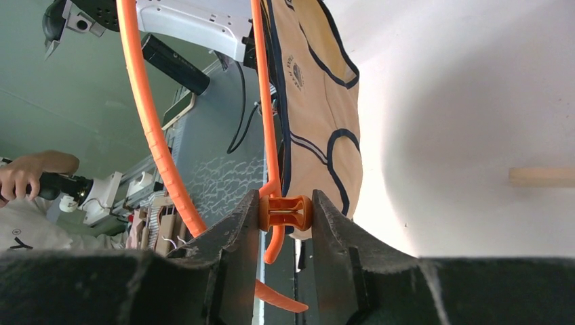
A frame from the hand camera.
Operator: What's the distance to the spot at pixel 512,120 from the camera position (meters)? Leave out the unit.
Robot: 0.33
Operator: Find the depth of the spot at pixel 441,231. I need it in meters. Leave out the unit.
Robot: 0.33
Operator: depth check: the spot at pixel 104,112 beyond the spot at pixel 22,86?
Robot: yep
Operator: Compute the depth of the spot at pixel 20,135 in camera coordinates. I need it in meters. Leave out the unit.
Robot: 1.53
